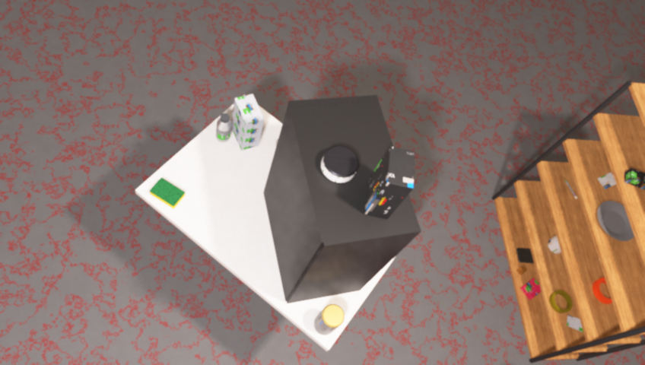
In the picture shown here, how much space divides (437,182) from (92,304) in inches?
68.72

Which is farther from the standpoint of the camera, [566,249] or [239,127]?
[566,249]

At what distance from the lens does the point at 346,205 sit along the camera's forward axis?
1.22 meters

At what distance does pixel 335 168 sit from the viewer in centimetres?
121.4

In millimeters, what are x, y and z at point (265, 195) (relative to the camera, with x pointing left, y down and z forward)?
(183, 41, 1715)

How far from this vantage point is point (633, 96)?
1.94 meters

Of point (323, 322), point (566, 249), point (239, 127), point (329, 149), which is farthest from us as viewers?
point (566, 249)

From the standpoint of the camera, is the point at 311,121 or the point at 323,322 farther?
the point at 323,322

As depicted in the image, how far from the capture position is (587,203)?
2172 millimetres

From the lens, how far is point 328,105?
133.5 centimetres

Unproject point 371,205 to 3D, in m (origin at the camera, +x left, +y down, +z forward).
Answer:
(-0.108, 0.051, 1.172)

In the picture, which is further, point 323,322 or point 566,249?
point 566,249

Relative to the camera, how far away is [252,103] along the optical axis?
66.74 inches

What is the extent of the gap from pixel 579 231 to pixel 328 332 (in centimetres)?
139.4

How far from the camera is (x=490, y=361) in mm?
2426

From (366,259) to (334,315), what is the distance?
24.5 centimetres

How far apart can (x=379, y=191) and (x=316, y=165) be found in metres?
0.20

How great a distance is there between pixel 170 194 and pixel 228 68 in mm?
1358

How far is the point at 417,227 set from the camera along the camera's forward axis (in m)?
1.23

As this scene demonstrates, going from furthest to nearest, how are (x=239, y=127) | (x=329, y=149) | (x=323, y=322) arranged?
1. (x=239, y=127)
2. (x=323, y=322)
3. (x=329, y=149)

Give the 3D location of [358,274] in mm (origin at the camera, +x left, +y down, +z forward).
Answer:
(-100, 257, 1475)

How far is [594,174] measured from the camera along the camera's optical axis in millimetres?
2250

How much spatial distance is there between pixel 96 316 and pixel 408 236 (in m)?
1.49
